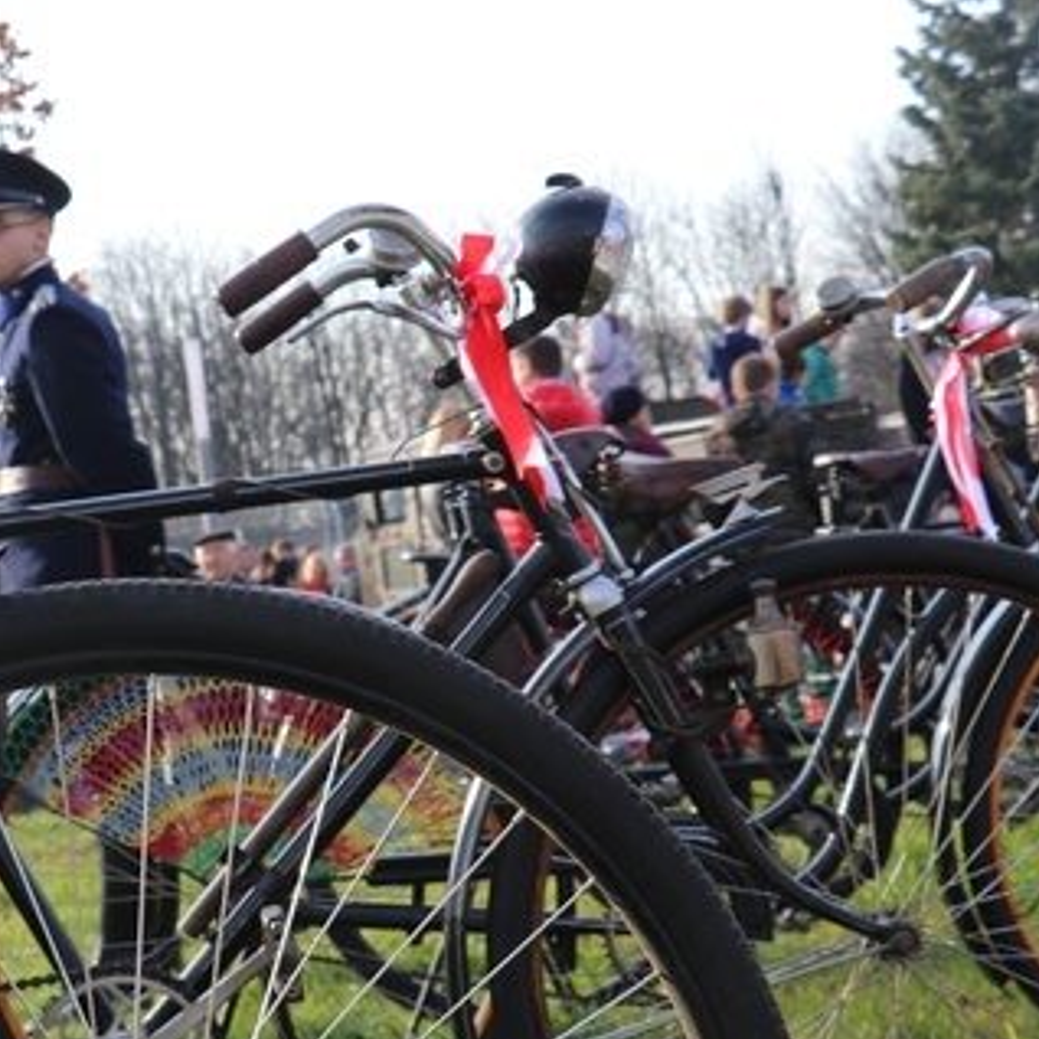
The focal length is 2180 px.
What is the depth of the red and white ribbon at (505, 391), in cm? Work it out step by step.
Opposite edges: (473, 233), (544, 507)
Real size ~ 40.0 cm
Size in pixels = sqrt((544 - 473)**2 + (507 - 233)**2) = 283 px
Distance from the camera = focal length * real size / size in pixels = 2180 * 40.0 / 283 = 308.1 cm
